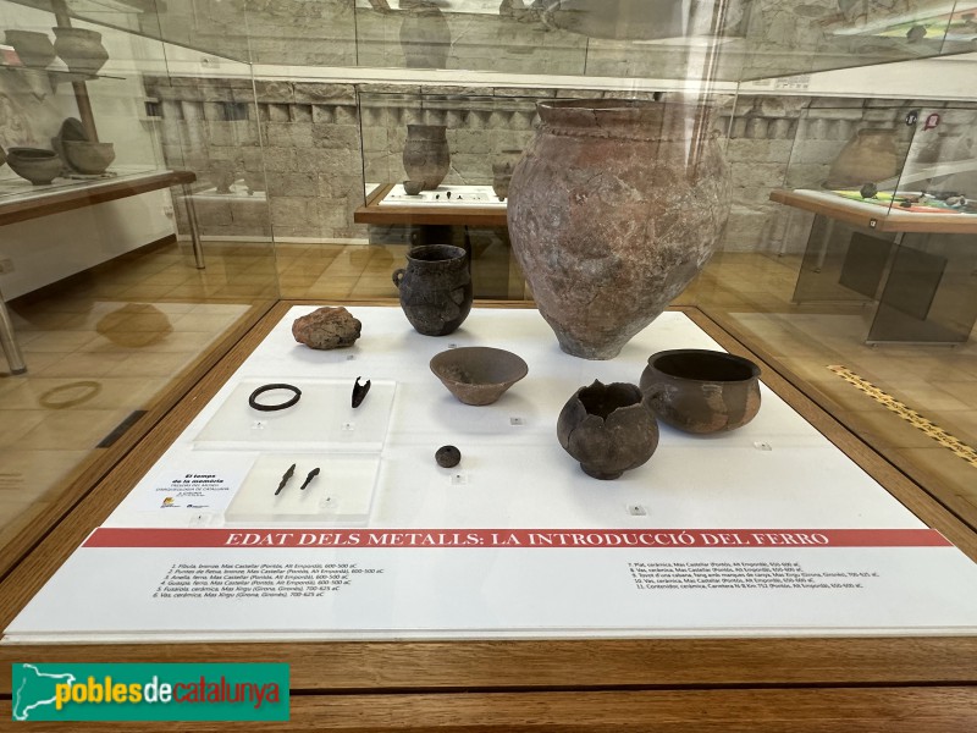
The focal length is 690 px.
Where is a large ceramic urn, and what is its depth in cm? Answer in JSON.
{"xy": [616, 214], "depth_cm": 102.5}
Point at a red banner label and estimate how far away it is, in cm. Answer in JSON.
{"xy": [518, 539], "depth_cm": 80.8}
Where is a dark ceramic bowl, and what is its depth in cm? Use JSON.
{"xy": [701, 390], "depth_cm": 97.4}
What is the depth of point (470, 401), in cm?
107.5
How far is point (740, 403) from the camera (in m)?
0.98
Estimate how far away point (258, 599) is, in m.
0.72
